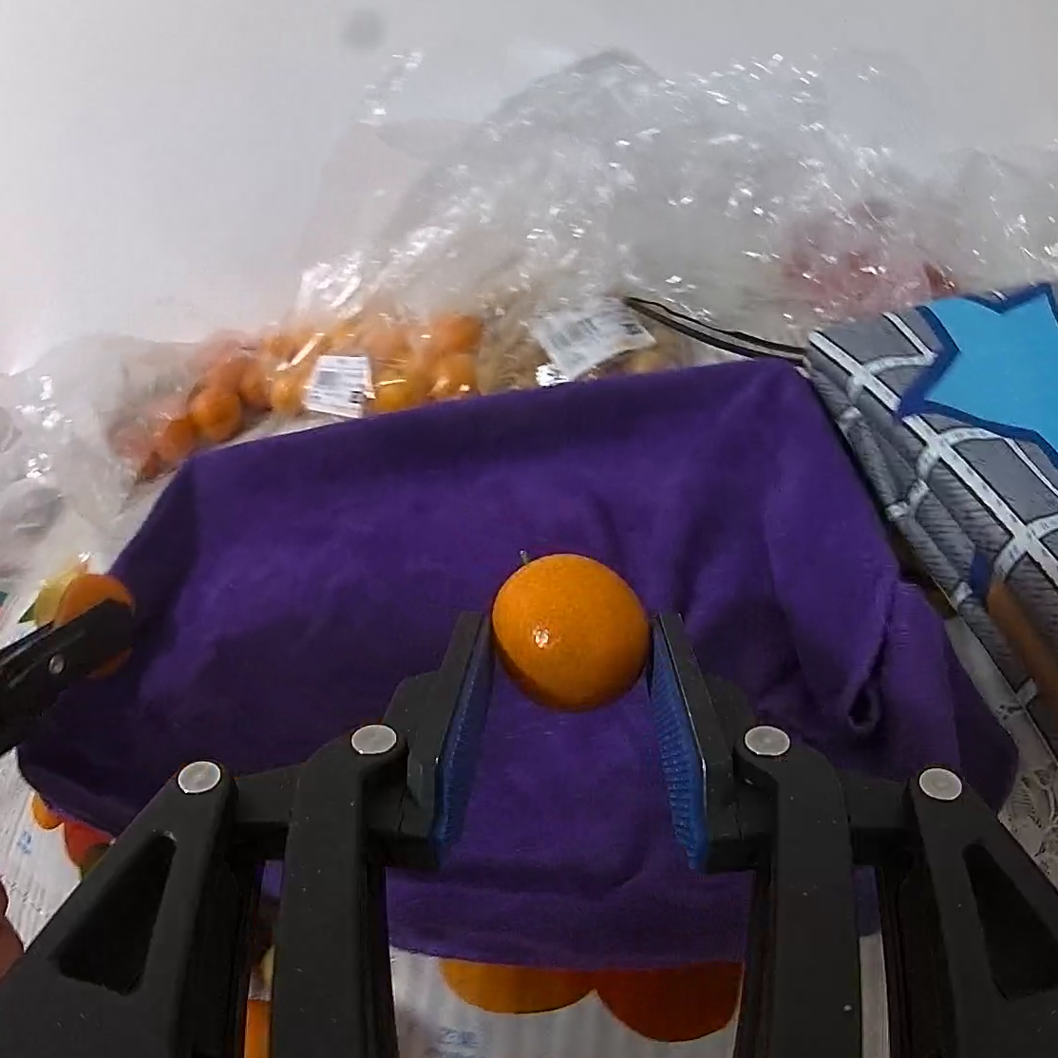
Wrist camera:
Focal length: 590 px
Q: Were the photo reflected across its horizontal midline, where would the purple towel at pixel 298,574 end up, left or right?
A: left
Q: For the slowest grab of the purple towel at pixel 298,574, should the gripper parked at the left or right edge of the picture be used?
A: right
